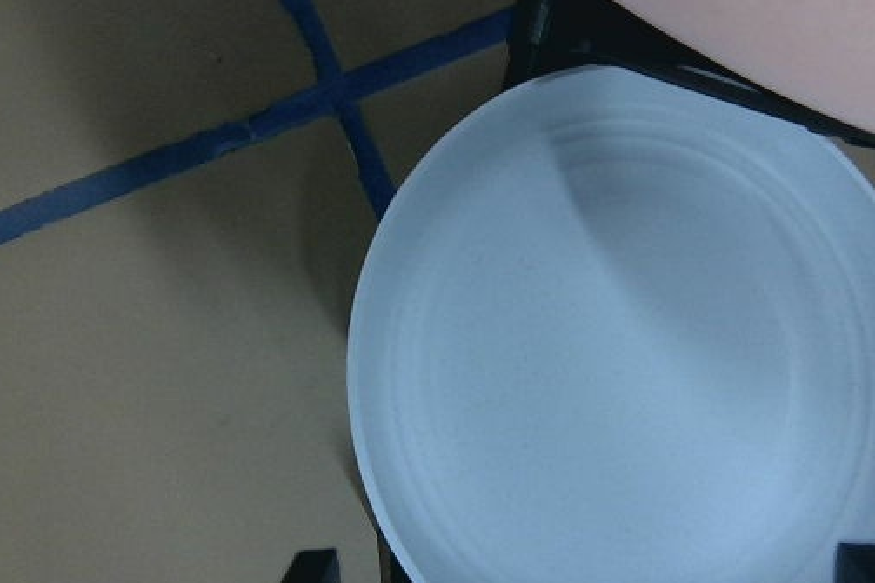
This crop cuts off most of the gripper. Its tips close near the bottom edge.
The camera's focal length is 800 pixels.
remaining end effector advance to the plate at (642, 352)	0.111 metres.
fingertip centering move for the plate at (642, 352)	0.029 metres to the right, 0.021 metres up.
